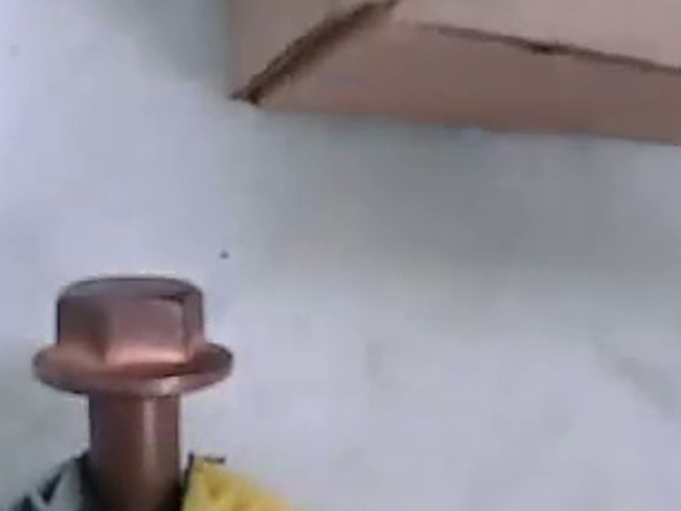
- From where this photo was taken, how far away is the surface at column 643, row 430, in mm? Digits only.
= 166
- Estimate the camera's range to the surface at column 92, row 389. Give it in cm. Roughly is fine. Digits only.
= 11
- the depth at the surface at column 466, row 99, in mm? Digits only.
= 144
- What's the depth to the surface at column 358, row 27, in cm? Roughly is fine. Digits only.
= 11
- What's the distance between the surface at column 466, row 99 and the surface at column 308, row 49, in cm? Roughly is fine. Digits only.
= 3
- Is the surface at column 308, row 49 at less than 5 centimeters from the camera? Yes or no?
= No
